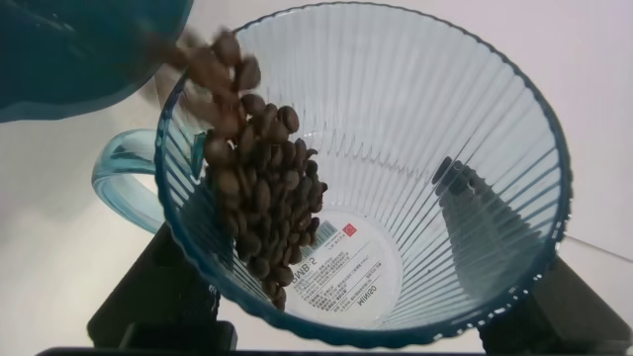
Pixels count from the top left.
Q1. Estimate how far from the lens the surface at (115, 309) is.
A1. 68 mm

Q2. How much deeper does the surface at (89, 150) sit in the image than the surface at (154, 63)?
A2. 102 mm

Q3. Figure out the depth difference between the surface at (71, 232) and the closer surface at (48, 185)
A3. 41 mm

Q4. From the camera, how far is the surface at (102, 241)?
A4. 306 mm

